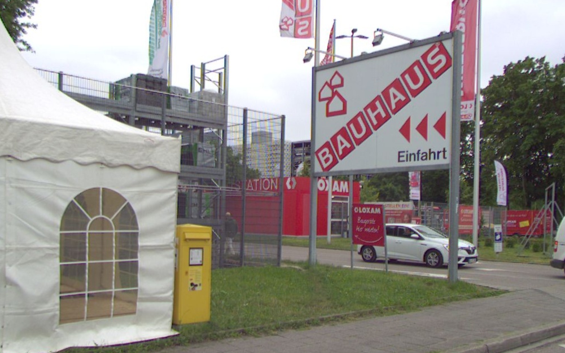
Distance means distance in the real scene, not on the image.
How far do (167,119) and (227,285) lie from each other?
4.59m

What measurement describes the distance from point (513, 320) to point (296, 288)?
146 inches

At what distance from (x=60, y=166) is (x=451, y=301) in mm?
7731

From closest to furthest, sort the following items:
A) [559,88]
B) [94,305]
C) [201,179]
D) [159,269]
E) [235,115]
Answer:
[159,269], [94,305], [235,115], [201,179], [559,88]

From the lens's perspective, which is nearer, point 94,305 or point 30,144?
point 30,144

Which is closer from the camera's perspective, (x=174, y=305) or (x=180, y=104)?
(x=174, y=305)

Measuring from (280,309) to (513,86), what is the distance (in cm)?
7272

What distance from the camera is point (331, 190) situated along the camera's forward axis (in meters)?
35.8

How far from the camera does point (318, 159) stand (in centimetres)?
1558

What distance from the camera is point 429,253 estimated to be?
1949cm

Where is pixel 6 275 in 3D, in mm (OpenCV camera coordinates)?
(-2741, 941, 5266)

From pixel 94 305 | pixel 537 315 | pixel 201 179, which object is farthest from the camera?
pixel 201 179

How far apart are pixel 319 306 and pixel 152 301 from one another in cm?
345

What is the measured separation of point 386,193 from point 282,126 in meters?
54.8

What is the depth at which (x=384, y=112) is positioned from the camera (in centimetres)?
1431

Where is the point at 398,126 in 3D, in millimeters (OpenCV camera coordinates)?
(2758, -1147, 13977)

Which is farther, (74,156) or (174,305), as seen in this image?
(174,305)

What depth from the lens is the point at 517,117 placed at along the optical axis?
2858 inches

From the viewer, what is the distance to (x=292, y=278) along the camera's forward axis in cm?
1176

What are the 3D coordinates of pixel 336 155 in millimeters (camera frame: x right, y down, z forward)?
(1407, -514, 15154)

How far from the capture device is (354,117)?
14.9 meters

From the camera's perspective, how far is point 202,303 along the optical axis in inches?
330

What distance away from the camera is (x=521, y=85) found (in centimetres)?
7375
